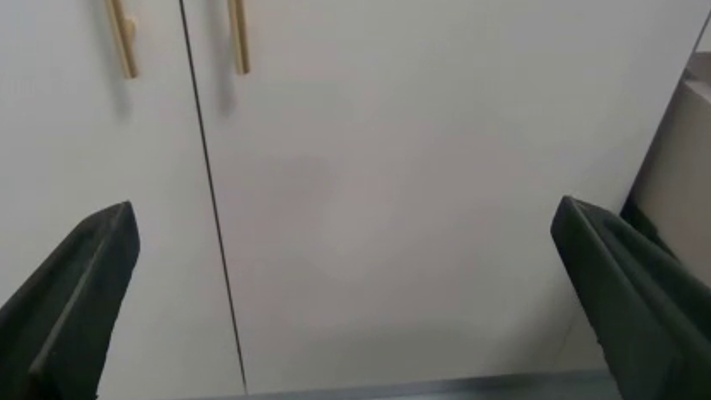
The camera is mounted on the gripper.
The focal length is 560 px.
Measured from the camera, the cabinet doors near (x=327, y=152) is 42.0 cm away.
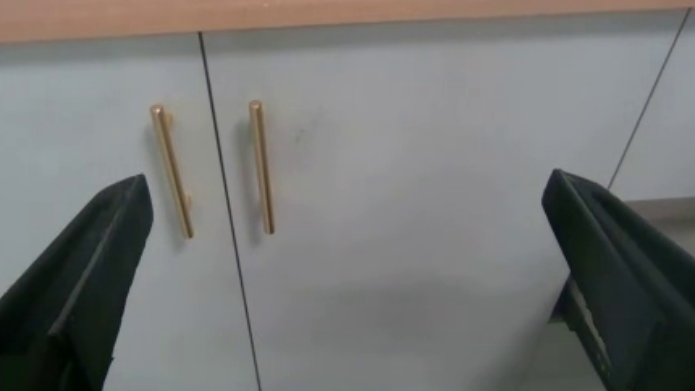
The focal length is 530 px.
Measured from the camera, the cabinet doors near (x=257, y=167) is 40.0 cm away.
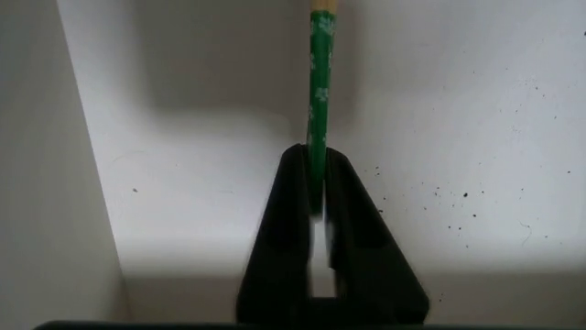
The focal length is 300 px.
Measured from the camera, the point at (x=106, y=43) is 11.9 cm away.
